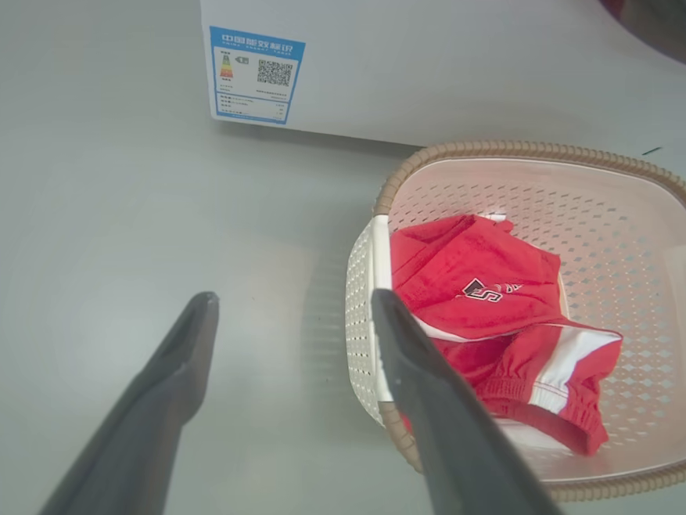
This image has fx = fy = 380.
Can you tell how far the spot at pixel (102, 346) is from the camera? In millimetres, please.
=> 319 millimeters.
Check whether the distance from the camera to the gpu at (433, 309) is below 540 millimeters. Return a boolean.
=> Not visible.
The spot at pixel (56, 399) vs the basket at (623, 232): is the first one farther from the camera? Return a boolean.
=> False
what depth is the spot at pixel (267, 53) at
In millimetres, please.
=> 282 millimeters.
